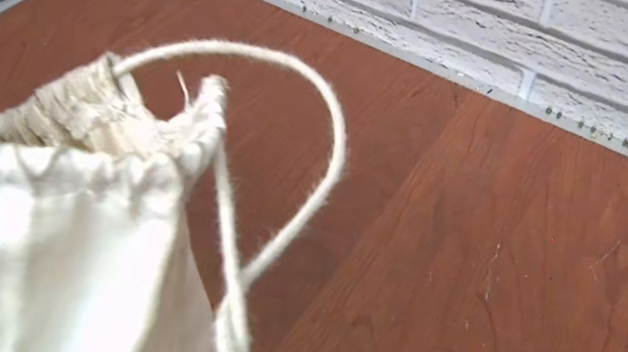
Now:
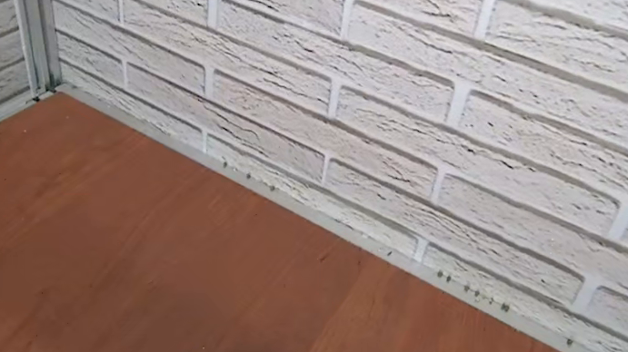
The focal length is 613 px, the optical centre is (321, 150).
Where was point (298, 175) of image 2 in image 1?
[385, 11]
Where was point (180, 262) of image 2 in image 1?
[260, 100]
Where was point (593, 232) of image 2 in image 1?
out of view
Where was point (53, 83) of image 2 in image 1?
out of view
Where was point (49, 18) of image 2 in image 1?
out of view
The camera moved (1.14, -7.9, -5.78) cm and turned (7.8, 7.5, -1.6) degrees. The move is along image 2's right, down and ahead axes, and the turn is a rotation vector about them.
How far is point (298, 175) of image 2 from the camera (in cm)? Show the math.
Same point in image 1: (385, 11)
Lens distortion: small, but non-square pixels can throw off triangulation
Depth ≈ 76.2 cm
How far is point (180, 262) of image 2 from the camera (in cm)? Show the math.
Same point in image 1: (260, 100)
Lens distortion: small, but non-square pixels can throw off triangulation
Depth ≈ 66.2 cm
